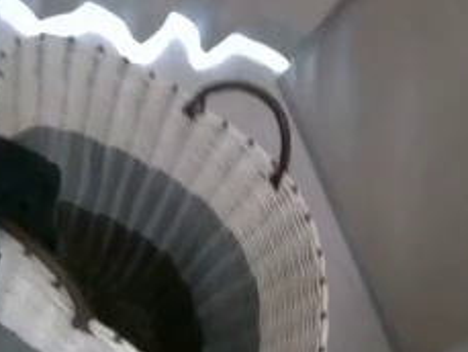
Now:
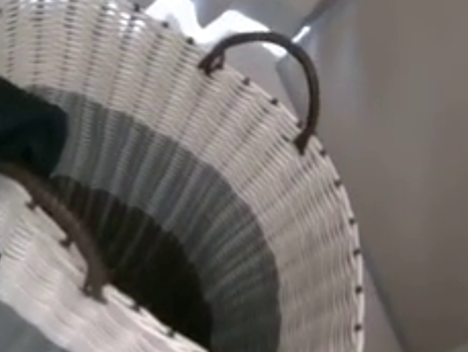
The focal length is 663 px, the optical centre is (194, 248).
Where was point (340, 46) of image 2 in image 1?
[336, 60]
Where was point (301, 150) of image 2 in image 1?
[276, 186]
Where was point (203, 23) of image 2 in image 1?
[206, 47]
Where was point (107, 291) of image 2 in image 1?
[92, 325]
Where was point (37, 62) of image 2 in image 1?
[40, 107]
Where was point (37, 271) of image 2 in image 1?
[34, 305]
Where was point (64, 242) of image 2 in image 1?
[55, 284]
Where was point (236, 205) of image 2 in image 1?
[222, 231]
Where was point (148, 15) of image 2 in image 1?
[141, 59]
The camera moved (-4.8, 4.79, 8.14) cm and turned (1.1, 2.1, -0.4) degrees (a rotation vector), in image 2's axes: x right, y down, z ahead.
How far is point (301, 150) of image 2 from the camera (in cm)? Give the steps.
In image 1: (276, 186)
Lens distortion: small
Without the rotation = (276, 186) rotated by (-1.1, -2.1, 0.4) degrees = (252, 200)
Shift in y = 200 - 150 = 50 px
Pixels from centre = 200 - 248 = -48 px
Depth = (focal length * move down - pixels from centre * move ahead) / shift = (663 * 4.79 - (-48) * 8.14) / 50 = (3175.77 - (-390.72)) / 50 = 3566.49 / 50 = 71.3 cm
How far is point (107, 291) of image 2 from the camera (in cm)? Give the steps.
In image 1: (92, 325)
Lens distortion: small
Without the rotation = (92, 325) rotated by (-1.1, -2.1, 0.4) degrees = (66, 338)
Shift in y = 338 - 291 = 47 px
Pixels from centre = 338 - 248 = 90 px
Depth = (focal length * move down - pixels from centre * move ahead) / shift = (663 * 4.79 - 90 * 8.14) / 47 = (3175.77 - 732.6) / 47 = 2443.17 / 47 = 52.0 cm
